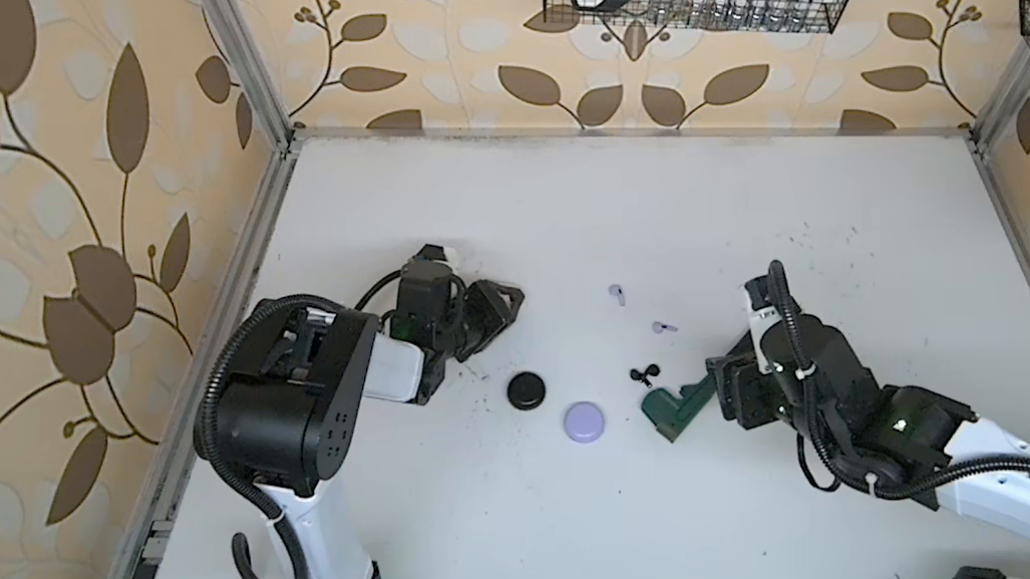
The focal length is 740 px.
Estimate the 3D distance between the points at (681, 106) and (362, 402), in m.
0.80
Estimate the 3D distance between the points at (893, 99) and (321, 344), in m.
0.98
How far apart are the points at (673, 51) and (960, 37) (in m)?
0.43
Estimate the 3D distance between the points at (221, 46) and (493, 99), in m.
0.41
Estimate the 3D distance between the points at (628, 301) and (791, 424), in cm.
38.2
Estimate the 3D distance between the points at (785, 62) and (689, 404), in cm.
56.1
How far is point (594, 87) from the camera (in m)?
1.19
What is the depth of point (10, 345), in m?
0.70
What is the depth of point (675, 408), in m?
0.91
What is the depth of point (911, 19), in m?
1.09
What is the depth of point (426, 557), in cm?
87.2
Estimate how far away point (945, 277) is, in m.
1.05
